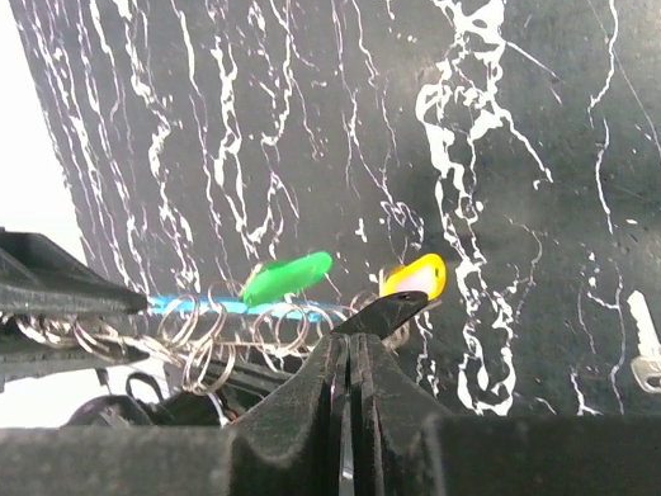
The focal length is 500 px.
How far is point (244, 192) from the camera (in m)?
0.41
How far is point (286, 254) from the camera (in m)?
0.41
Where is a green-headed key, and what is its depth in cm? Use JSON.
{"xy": [287, 277], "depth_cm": 21.0}
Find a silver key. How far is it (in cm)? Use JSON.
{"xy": [651, 350], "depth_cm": 24.6}
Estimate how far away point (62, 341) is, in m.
0.19
